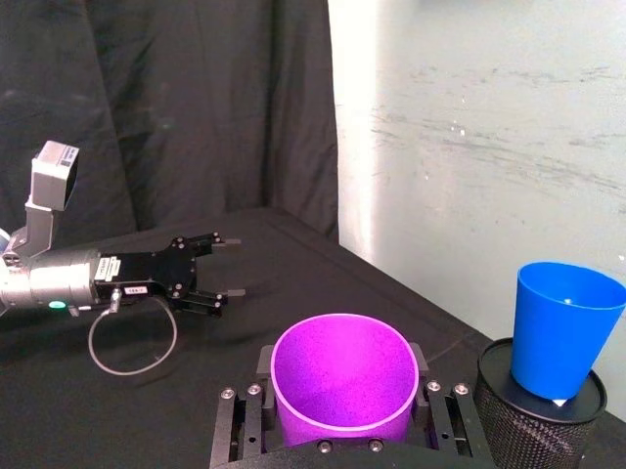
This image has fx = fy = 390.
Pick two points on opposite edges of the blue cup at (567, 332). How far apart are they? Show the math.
Real size ≈ 9.3 cm
Edges: (563, 399), (573, 266)
Size in the image = √((573 - 563)² + (399 - 266)²) = 133 px
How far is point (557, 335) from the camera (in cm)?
24.2
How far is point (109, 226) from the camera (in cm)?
78.2
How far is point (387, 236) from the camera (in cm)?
106.7
